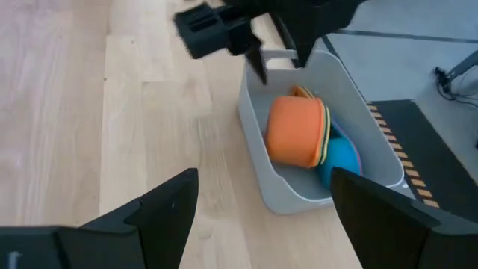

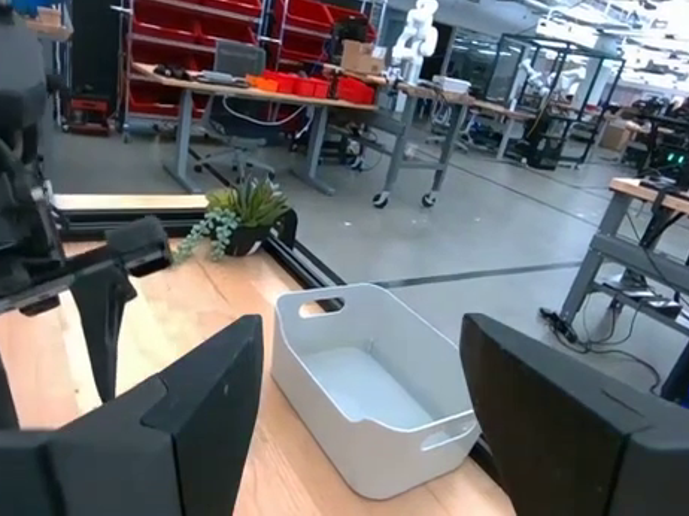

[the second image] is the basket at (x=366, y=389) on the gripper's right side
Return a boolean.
true

